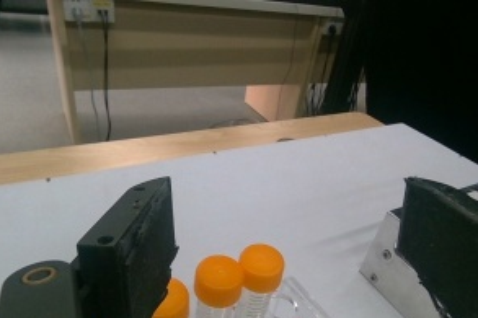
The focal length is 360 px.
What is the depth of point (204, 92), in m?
2.50
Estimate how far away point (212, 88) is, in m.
2.56
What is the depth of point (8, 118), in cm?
184.8
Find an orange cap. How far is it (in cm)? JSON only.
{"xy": [219, 282], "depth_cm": 14.5}
